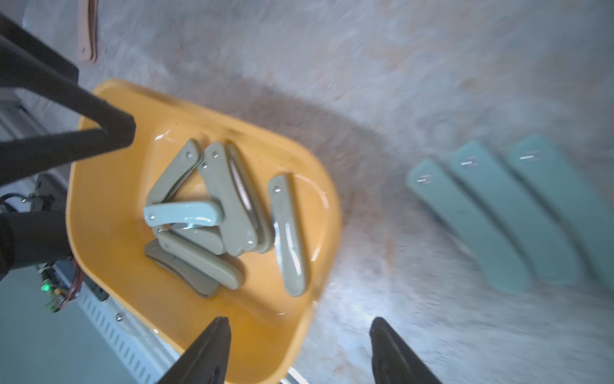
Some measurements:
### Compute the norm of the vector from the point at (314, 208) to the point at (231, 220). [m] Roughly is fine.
About 0.08 metres, straight-line.

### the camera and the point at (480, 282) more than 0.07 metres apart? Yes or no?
yes

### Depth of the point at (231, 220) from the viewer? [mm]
The depth is 193 millimetres.

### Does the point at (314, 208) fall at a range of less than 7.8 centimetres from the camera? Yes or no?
no

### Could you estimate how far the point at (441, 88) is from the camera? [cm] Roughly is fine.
Maybe 16 centimetres.

